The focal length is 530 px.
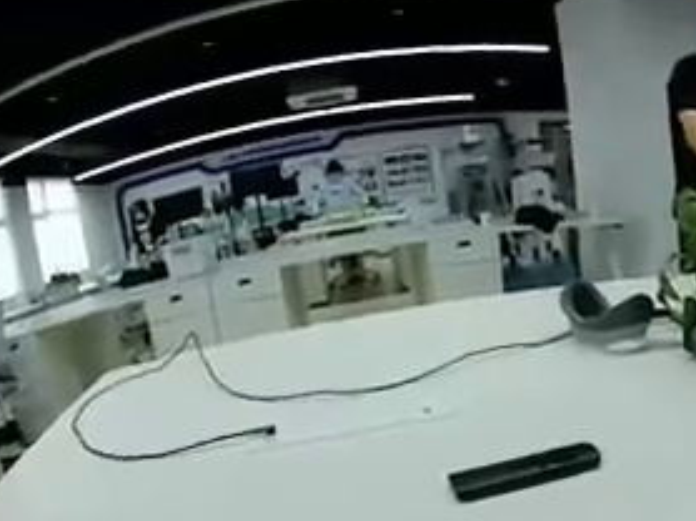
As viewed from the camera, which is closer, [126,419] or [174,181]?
[126,419]

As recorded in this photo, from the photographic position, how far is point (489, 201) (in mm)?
3522

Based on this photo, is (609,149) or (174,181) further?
(174,181)

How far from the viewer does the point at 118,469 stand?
0.62 m

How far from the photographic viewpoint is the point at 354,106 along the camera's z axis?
574.5 cm

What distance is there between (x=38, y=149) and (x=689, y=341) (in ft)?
19.92

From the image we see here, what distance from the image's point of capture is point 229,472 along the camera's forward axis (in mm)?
566

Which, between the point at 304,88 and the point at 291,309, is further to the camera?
the point at 304,88

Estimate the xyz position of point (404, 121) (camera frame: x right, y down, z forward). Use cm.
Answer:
(57.8, -158.2, 580.2)

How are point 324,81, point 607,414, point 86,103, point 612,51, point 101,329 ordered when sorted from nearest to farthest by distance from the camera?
point 607,414 → point 612,51 → point 101,329 → point 86,103 → point 324,81

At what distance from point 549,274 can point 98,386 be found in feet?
10.00

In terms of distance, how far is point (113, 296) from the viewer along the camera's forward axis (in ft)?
10.43

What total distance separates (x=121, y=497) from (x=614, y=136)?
11.607 ft

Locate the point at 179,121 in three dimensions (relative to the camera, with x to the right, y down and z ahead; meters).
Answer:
(-1.944, -1.676, 5.767)

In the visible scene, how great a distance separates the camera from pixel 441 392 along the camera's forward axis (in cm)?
68.6

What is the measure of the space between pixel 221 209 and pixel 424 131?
233.6 cm

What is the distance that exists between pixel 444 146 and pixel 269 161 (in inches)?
75.00

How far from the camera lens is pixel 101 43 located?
3439 millimetres

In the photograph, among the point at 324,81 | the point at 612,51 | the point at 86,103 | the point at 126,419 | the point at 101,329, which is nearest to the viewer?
the point at 126,419

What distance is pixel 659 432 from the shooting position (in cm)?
46.7

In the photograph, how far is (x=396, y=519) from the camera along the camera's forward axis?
1.360ft

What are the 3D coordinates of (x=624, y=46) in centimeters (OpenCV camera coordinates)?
(162.7, -147.5, 284.4)

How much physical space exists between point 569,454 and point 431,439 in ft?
0.53
